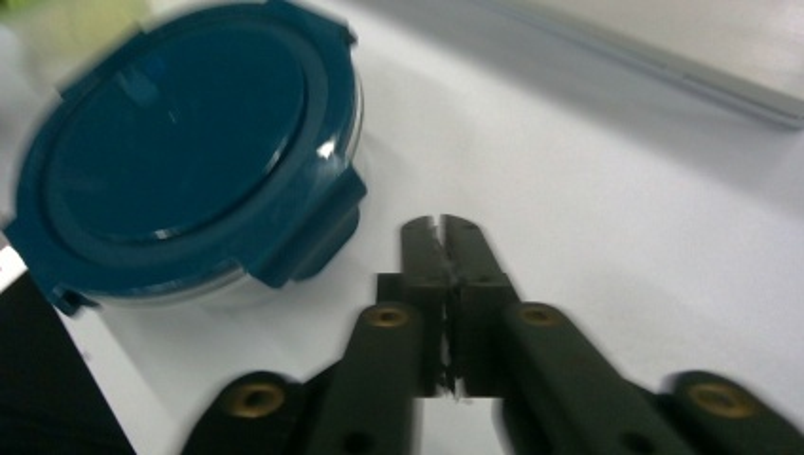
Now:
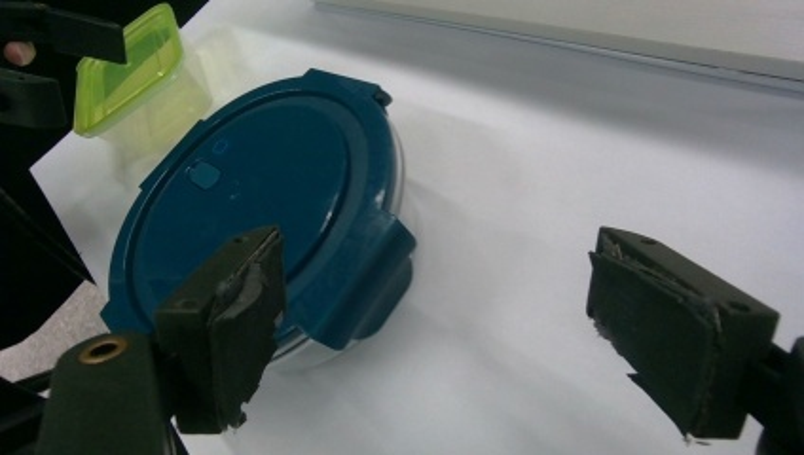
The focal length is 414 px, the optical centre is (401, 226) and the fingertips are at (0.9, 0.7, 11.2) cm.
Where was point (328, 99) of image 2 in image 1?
[292, 31]
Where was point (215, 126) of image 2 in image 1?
[160, 39]
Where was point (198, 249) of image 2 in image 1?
[128, 169]
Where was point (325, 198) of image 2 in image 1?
[275, 134]
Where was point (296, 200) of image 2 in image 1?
[244, 132]
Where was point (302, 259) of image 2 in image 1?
[245, 193]
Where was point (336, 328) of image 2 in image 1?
[275, 267]
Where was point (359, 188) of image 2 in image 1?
[313, 129]
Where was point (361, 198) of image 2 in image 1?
[314, 139]
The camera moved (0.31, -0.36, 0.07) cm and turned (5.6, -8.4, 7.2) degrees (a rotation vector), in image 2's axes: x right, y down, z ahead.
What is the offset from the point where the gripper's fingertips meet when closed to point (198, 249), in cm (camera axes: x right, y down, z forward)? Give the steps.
Match in image 1: (128, 169)
Lens distortion: small
With the camera's turn undone = (128, 169) rotated by (-5.6, 8.4, -7.2) degrees = (207, 241)
Parallax in x = 207 − 198 = 9 px, too small to triangulate
Estimated depth ≈ 17.4 cm
Right of the camera = (x − centre x) × depth ÷ focal length = (198 − 401) × 17.4 ÷ 414 = -8.5 cm
Down from the camera = (y − centre y) × depth ÷ focal length = (249 − 226) × 17.4 ÷ 414 = 1.0 cm
From the fingertips = (right, down, depth) − fingertips = (-8.5, 1.0, 17.4) − (0.9, 0.7, 11.2) = (-9.4, 0.3, 6.2) cm
Would closing now pinch that exact spot? no
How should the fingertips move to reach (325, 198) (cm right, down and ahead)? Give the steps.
Match in image 1: (275, 134)
Lens distortion: small
With the camera's turn undone = (275, 134) rotated by (-5.6, 8.4, -7.2) degrees = (333, 190)
Parallax in x = 333 − 325 = 8 px, too small to triangulate
Estimated depth ≈ 15.9 cm
Right of the camera = (x − centre x) × depth ÷ focal length = (325 − 401) × 15.9 ÷ 414 = -2.9 cm
Down from the camera = (y − centre y) × depth ÷ focal length = (198 − 226) × 15.9 ÷ 414 = -1.1 cm
From the fingertips = (right, down, depth) − fingertips = (-2.9, -1.1, 15.9) − (0.9, 0.7, 11.2) = (-3.8, -1.8, 4.7) cm
Would closing now pinch that exact spot? no
